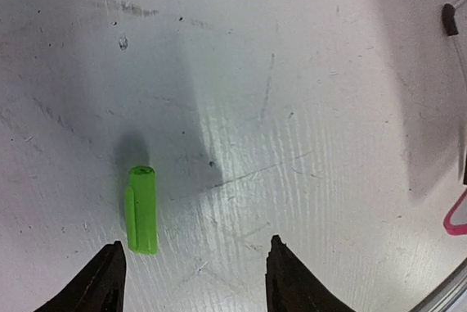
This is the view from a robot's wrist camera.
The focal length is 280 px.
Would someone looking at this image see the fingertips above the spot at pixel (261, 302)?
yes
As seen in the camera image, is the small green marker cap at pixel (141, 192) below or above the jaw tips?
above
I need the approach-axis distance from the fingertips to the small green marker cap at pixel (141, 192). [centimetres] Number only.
2.3
